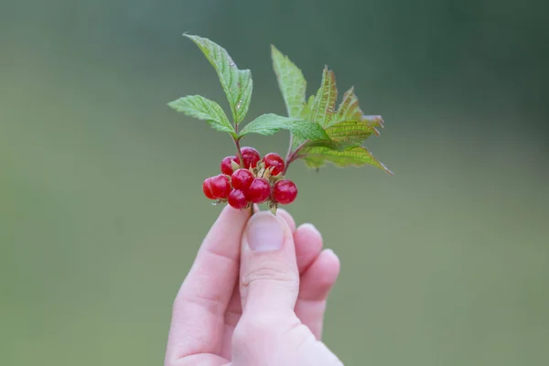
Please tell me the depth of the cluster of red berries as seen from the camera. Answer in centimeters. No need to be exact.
30 centimetres
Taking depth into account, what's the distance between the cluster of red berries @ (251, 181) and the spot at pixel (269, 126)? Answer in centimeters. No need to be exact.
2 centimetres
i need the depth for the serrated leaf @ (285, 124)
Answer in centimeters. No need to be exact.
30 centimetres
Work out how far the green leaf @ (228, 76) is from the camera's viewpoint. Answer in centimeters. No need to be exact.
31 centimetres
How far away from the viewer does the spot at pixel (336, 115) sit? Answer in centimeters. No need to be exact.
31 centimetres
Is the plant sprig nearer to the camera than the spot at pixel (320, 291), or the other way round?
the plant sprig
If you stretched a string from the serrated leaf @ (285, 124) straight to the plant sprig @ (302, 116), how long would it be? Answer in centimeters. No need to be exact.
3 centimetres
